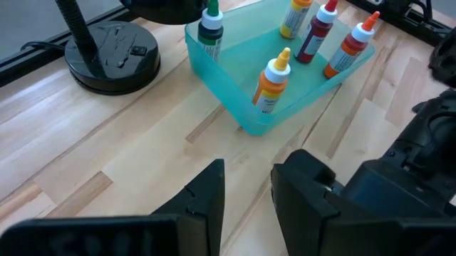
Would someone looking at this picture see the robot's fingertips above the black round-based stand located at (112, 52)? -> No.
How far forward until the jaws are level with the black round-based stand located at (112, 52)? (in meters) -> The black round-based stand located at (112, 52) is 0.244 m ahead.
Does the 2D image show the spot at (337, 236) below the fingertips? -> Yes.
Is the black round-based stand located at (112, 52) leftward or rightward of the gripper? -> It's left for the black round-based stand located at (112, 52).
